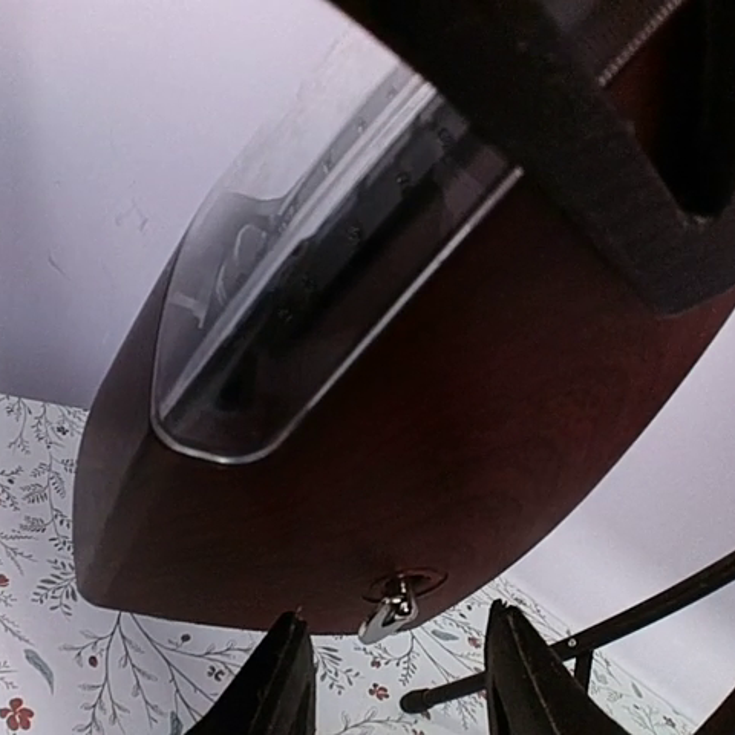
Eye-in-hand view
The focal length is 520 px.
> Which way do you tap the metronome at pixel (513, 427), left or right in this view, to open the gap between it and the little metal key at pixel (391, 611)?
right
> For a person standing opposite the camera and facing it, which side of the little metal key at pixel (391, 611) is the metronome at pixel (513, 427) on from their point of view, right or left?
left
